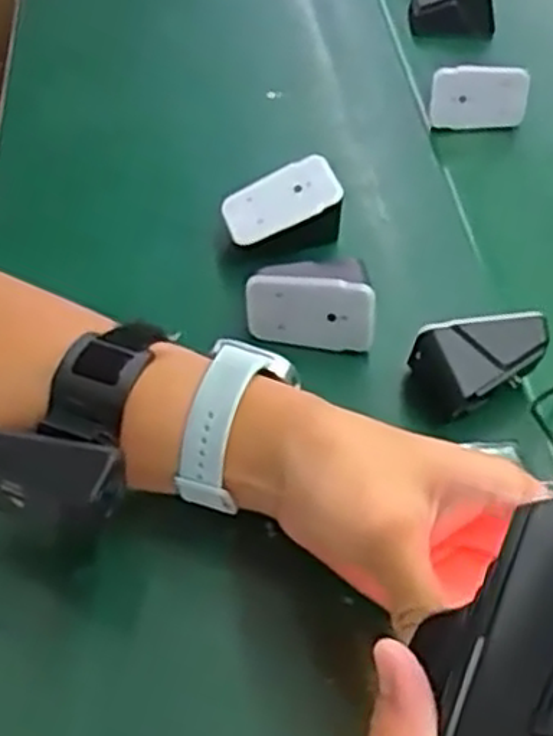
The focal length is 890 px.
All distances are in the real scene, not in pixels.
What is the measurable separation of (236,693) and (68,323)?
0.187 meters

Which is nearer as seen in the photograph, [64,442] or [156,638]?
[64,442]

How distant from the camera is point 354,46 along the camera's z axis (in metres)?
0.697

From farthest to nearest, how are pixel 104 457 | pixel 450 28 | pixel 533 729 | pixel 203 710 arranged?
pixel 450 28
pixel 203 710
pixel 104 457
pixel 533 729

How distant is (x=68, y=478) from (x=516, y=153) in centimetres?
40.8

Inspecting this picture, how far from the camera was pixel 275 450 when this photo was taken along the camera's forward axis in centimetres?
36.9

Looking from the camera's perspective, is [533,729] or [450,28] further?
[450,28]

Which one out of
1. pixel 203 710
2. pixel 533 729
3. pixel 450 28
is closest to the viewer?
pixel 533 729

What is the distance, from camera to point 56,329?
1.399 ft

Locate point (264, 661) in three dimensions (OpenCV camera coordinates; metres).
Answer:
(-0.005, 0.134, 0.422)

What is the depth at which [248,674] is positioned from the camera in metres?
0.421

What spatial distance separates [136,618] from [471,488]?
186 millimetres

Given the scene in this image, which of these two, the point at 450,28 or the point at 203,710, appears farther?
the point at 450,28

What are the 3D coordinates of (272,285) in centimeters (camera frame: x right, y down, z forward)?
(-0.2, -4.4, 47.4)

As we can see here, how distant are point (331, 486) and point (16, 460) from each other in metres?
0.136

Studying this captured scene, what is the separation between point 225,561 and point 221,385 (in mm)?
97

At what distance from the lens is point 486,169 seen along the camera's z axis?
24.32 inches

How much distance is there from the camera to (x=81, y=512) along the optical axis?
14.38 inches

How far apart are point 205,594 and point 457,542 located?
14.0cm

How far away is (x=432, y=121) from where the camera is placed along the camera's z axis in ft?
2.059

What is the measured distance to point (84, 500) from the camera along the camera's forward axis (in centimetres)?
35.9

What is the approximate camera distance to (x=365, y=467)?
1.103 ft

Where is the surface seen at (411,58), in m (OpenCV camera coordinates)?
(0.107, -0.245, 0.689)
